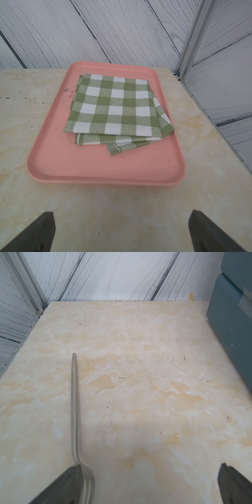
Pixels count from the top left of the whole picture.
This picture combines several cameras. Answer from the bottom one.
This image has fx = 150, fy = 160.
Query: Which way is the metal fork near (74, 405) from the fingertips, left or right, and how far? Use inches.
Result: Left by 3.6 inches.
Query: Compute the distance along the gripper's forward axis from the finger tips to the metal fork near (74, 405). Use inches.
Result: Approximately 3.9 inches.
